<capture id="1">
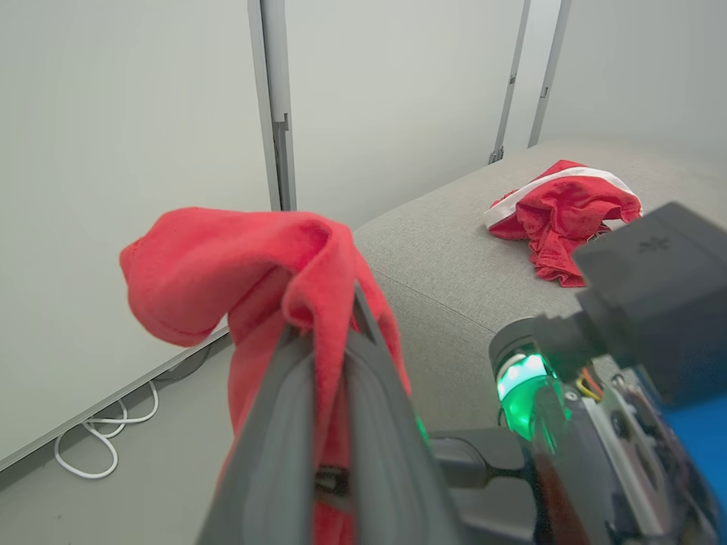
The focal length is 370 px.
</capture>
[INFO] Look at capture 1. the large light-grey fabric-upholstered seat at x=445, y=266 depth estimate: 53.5 centimetres
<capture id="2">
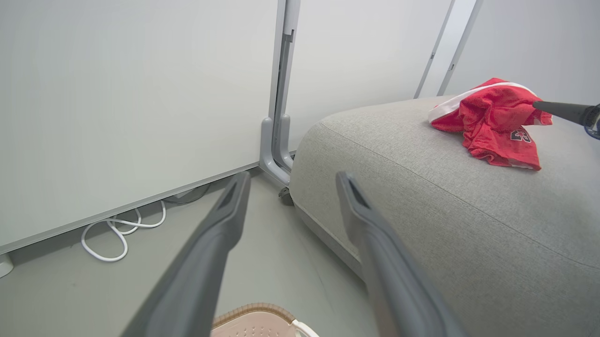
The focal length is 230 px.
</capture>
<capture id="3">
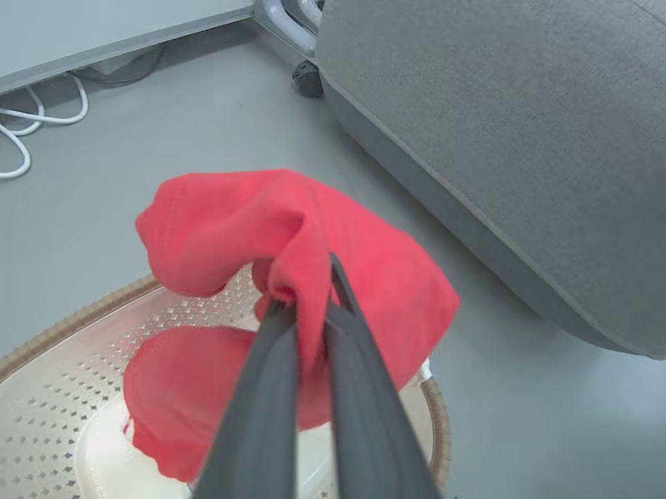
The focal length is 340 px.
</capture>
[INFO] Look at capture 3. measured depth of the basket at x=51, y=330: 21.5 centimetres
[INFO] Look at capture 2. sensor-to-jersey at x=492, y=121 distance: 38.5 centimetres
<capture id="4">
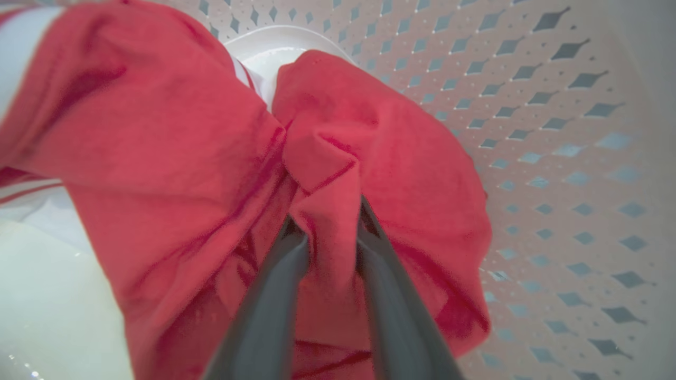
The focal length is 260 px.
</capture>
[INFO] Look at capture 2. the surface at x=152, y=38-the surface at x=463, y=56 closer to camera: the surface at x=152, y=38
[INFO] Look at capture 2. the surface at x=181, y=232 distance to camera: 61.0 centimetres
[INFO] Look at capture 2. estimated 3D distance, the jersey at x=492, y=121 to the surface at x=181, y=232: 74.0 centimetres
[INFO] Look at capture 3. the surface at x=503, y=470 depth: 38.0 centimetres
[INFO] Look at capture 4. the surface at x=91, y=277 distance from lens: 13.3 centimetres
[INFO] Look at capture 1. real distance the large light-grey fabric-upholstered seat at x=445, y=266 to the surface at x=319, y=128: 46.8 centimetres
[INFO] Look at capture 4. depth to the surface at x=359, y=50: 14.8 centimetres
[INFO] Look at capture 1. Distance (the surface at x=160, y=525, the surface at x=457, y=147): 130.8 centimetres
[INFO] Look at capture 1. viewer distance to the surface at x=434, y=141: 119.1 centimetres
